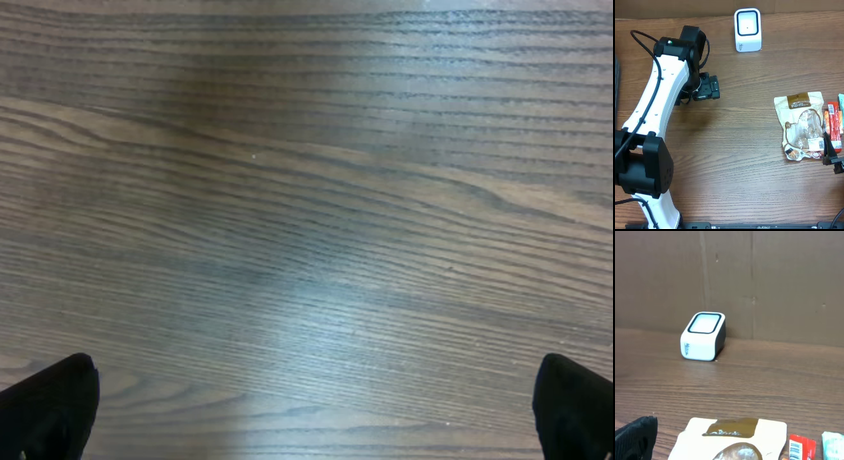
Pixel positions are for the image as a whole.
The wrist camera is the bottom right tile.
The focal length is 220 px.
To get my fingers lined up with the barcode at (x=797, y=449), which way and how far do I move sideways?
1.7 in to the right

What's the camera depth reading for the barcode at (x=797, y=449)?
About 10.1 in

On the wrist camera, does the arm need to shift up or down to be pointed dead at the barcode at (x=797, y=449)?
Down

